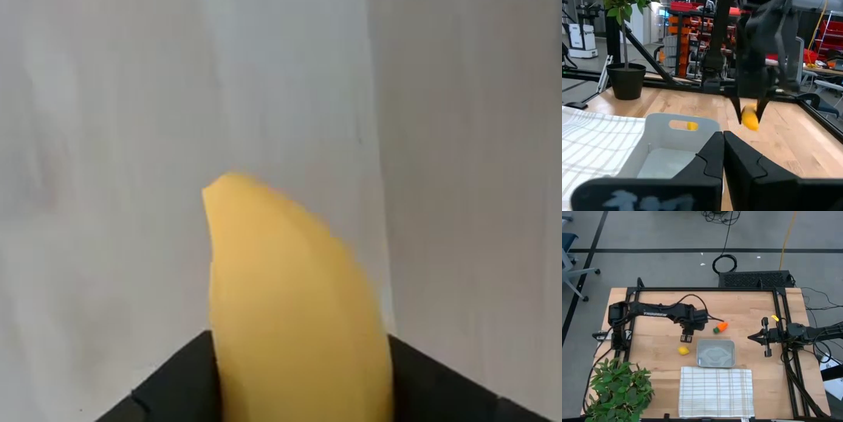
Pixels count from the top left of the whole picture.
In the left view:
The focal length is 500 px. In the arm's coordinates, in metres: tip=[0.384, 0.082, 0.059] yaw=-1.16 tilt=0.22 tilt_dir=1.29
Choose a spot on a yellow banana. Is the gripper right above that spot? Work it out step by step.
Yellow banana: at (295, 347)
Where the gripper would land: (306, 361)
Error right in the picture ≈ -0.001 m
Error up in the picture ≈ 0.011 m
Picture right, in the arm's axes = (cos(yaw), sin(yaw)) = (cos(-1.16), sin(-1.16)) = (0.399, -0.917)
Picture up, in the arm's axes = (-sin(yaw), cos(yaw)) = (0.917, 0.399)
Move = error right × picture right + error up × picture up = -0.001 × (0.399, -0.917) + 0.011 × (0.917, 0.399) = (0.010, 0.005) m
Target = tip + move = (0.384, 0.082) + (0.010, 0.005) = (0.394, 0.087) m
Distance to move = √(0.010² + 0.005²) = 0.011 m
Lined up (within 0.02 m)? 0.011 < 0.02, so yes
